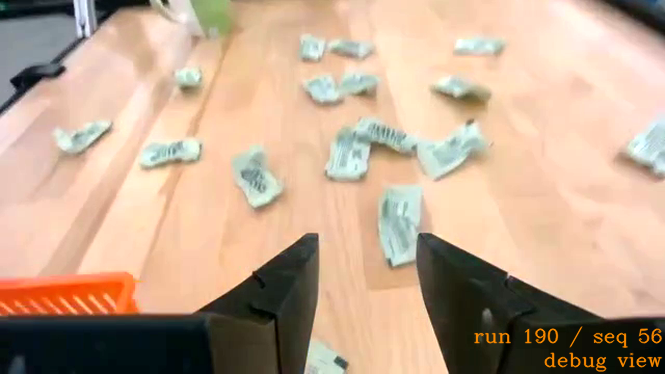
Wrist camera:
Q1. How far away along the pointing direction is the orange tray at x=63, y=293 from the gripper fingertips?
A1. Estimated 2.8 centimeters.

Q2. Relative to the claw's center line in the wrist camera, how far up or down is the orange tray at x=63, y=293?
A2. I'd say 4.0 centimeters down.

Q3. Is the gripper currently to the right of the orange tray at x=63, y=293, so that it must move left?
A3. Yes.

